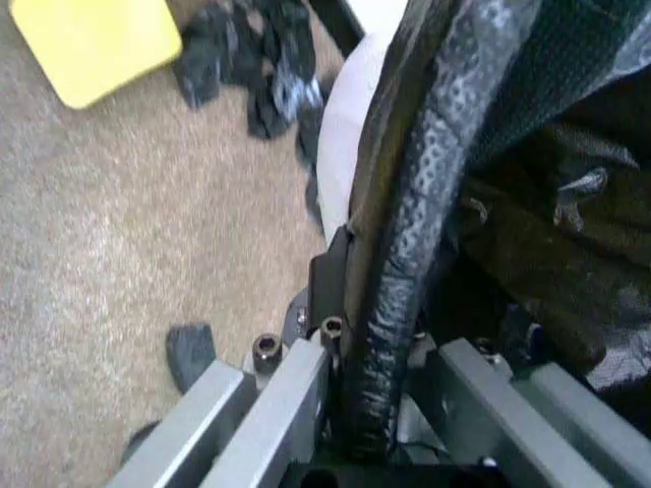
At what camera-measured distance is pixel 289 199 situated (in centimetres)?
47.5

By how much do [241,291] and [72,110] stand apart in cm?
22.7

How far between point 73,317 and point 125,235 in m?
0.073

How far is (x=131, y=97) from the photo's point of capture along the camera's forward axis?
1.070ft

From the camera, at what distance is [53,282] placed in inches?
11.65

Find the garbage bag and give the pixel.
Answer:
[529, 234]

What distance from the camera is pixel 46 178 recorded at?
0.941 feet

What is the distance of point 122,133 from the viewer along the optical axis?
0.323m

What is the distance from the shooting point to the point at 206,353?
0.405 meters

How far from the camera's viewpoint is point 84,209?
1.010 ft

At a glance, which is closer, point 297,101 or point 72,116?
point 72,116

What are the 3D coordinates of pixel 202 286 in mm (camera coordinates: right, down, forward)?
(-145, 36, 397)

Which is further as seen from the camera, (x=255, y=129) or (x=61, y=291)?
(x=255, y=129)

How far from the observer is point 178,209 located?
0.368 m

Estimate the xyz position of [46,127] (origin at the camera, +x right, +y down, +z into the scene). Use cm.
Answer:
(-24.0, -7.7, 28.4)

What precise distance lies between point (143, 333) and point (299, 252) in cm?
22.1

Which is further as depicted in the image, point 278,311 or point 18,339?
point 278,311

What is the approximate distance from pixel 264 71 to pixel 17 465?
391 mm
